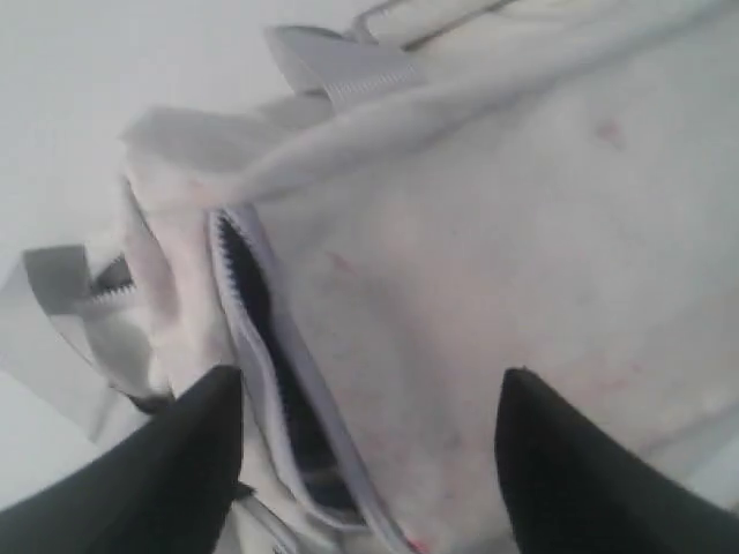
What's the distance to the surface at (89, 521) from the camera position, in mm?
64 mm.
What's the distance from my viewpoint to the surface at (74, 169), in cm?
31.2 cm.
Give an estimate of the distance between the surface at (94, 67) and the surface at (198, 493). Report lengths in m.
0.302 m.
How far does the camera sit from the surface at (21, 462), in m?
0.286 m.
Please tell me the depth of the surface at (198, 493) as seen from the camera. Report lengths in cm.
9.0 cm.
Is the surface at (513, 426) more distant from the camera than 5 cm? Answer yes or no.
Yes.
